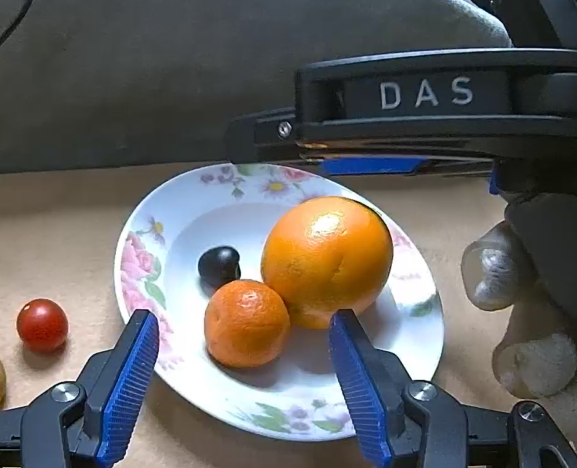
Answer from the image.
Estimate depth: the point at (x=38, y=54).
From the viewpoint of this photo, the point at (x=38, y=54) is 0.170 m away.
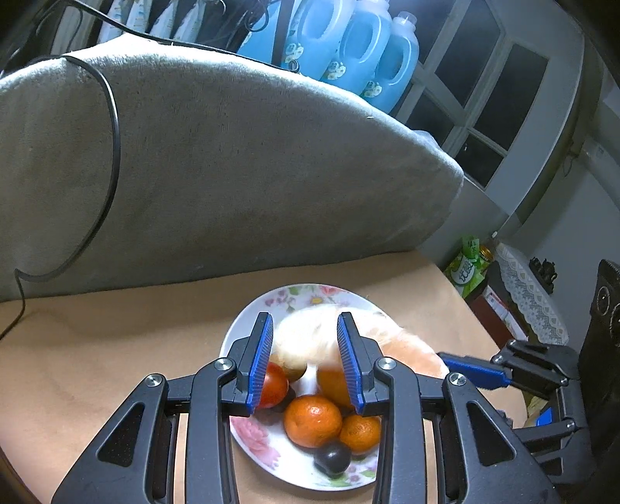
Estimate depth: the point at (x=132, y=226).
From the viewpoint of this photo, the point at (x=132, y=226) is 0.134 m away.
